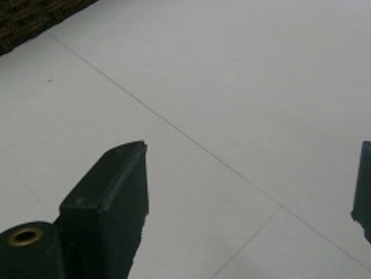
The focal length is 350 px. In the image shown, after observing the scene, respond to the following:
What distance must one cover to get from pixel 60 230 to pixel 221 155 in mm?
146

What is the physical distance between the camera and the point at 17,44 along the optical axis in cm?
33.6

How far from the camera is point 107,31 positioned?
327 mm

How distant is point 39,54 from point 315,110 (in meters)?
0.24

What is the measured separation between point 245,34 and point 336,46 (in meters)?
0.07

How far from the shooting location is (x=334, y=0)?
0.29 meters

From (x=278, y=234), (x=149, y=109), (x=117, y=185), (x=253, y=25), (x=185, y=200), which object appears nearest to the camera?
(x=117, y=185)

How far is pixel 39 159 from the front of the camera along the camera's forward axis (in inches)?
9.47

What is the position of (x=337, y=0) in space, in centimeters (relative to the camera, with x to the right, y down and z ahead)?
(13.0, -11.8, 29.1)

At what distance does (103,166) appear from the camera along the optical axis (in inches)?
3.52

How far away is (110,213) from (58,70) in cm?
25.5

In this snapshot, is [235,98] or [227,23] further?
[227,23]

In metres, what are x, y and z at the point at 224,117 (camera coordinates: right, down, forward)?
(0.026, -0.014, 0.231)

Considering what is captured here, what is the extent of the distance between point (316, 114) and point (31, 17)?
267 millimetres

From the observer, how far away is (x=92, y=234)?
7.2cm

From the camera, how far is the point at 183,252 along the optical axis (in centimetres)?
17.7

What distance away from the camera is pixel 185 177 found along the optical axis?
0.676 feet

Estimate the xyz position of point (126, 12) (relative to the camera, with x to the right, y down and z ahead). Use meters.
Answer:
(-0.054, -0.120, 0.342)

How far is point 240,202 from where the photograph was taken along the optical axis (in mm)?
188

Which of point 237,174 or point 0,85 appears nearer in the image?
point 237,174

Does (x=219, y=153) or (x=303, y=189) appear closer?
(x=303, y=189)

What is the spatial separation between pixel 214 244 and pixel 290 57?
5.99 inches

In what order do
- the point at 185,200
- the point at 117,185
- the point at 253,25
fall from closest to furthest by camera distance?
1. the point at 117,185
2. the point at 185,200
3. the point at 253,25
